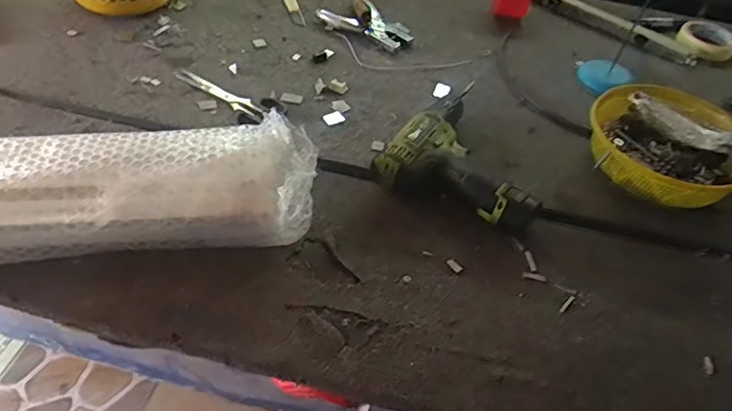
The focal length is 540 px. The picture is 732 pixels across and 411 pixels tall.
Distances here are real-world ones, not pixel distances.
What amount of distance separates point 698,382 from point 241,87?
624 mm

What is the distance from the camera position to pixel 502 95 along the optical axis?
0.791m

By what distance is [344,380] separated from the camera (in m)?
0.482

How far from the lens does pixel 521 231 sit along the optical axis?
1.972 feet

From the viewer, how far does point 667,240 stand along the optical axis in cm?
61.9

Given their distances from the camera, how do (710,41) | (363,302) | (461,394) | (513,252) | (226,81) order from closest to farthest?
(461,394), (363,302), (513,252), (226,81), (710,41)

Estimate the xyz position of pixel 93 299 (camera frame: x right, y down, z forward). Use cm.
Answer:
(-25.6, 8.8, 50.9)

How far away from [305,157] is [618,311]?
1.160 ft

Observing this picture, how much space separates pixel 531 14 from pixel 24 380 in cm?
152.5

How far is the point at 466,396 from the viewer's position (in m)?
0.480

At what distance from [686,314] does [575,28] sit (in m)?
0.548

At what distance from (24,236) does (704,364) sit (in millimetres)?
652

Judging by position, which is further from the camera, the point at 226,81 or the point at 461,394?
the point at 226,81

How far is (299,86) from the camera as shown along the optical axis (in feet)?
2.478

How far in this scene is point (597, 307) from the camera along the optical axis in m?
0.545

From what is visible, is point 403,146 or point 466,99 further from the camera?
point 466,99

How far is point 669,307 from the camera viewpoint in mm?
556

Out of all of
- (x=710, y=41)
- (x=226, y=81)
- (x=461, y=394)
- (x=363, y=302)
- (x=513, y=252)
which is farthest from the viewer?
(x=710, y=41)

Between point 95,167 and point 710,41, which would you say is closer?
point 95,167

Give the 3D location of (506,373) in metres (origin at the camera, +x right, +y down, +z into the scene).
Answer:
(0.128, 0.152, 0.498)

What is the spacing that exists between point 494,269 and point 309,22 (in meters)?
0.521

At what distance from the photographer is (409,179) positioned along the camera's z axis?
0.602m

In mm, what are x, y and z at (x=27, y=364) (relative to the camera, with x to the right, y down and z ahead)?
(-916, 431, 1472)
